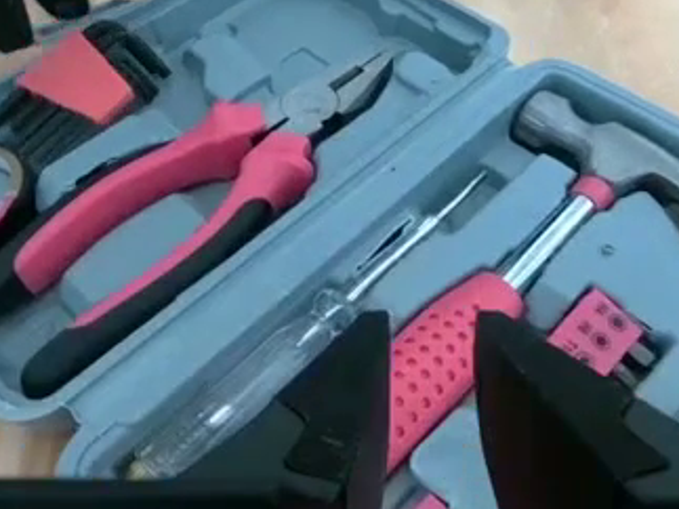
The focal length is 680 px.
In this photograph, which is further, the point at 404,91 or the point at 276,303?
the point at 404,91

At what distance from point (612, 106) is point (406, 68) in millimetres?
74

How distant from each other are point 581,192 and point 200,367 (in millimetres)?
120

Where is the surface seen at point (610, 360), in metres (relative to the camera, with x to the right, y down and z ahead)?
(0.068, 0.027, 0.170)

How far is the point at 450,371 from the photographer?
17.1cm

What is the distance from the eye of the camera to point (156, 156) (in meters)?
0.217

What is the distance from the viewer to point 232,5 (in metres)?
0.282

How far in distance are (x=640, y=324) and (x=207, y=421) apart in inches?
4.42

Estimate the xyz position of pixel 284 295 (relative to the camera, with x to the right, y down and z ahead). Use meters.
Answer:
(-0.014, 0.011, 0.184)

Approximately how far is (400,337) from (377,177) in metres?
0.055

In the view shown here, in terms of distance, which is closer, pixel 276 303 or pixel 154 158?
pixel 276 303

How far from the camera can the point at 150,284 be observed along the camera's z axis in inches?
7.53

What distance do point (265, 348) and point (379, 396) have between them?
10.1 centimetres

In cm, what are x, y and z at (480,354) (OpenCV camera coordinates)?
(2.0, 1.4, 9.9)

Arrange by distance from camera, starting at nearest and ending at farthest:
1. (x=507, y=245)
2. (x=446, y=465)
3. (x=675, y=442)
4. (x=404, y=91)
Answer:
(x=675, y=442) → (x=446, y=465) → (x=507, y=245) → (x=404, y=91)

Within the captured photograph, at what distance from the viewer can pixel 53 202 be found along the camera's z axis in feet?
0.695

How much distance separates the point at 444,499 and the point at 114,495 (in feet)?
0.441

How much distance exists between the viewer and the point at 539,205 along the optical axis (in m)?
0.202

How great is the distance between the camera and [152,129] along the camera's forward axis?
0.771 feet

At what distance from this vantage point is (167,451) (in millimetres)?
165

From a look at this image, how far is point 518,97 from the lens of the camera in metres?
0.220

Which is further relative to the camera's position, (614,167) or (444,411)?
(614,167)

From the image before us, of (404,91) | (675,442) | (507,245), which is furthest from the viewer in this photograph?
(404,91)
